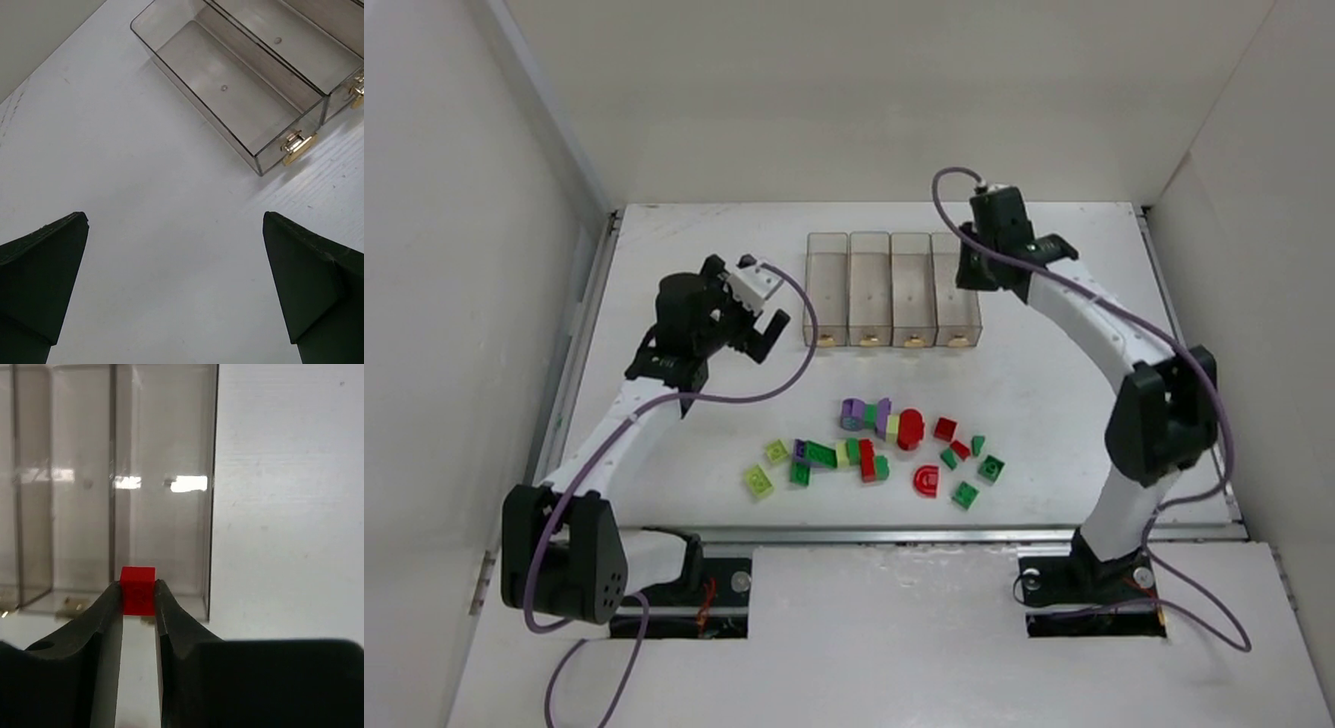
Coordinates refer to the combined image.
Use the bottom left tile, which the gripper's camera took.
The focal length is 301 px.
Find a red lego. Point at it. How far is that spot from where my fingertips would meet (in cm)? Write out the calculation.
Where the fingertips would meet: at (139, 587), depth ≈ 14.9 cm
Red lego: at (137, 579), depth ≈ 14.0 cm
Ahead = object depth − fingertip depth = 14.0 − 14.9 = -0.9 cm
Right of the fingertips ≈ -0.1 cm
Down from the fingertips ≈ -0.5 cm
Straight-line distance = √(ahead² + right² + down²) = √((-0.9)² + (-0.1)² + (-0.5)²) = 1.0 cm
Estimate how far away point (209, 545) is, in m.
0.287
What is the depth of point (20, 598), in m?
0.286
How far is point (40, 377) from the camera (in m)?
0.289
